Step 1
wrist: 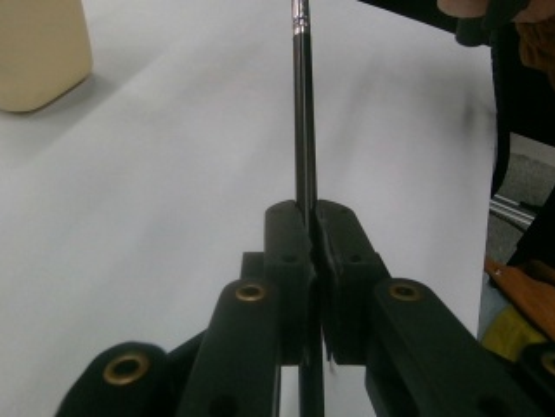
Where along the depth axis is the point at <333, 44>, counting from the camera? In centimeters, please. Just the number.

40.4

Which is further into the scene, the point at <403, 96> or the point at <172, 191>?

point at <403, 96>

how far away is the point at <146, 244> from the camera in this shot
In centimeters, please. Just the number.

21.4

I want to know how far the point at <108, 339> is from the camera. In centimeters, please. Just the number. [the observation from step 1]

17.8

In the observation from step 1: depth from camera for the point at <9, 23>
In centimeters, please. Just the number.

21.3

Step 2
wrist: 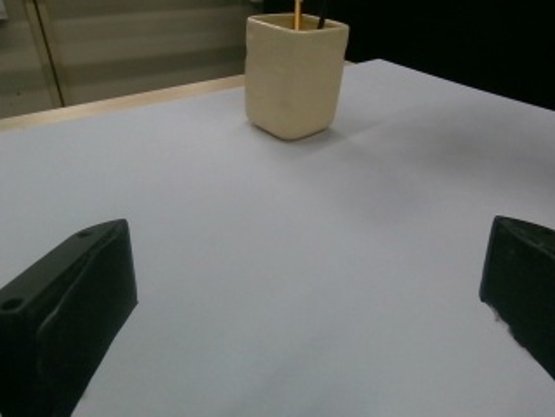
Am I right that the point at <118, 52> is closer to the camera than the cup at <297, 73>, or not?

No

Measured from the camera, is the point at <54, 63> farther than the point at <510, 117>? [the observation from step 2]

Yes

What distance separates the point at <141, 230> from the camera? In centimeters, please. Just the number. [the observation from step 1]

21.9

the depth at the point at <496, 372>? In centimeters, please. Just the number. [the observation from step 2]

19.8

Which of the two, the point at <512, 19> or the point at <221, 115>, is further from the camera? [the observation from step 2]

point at <512, 19>

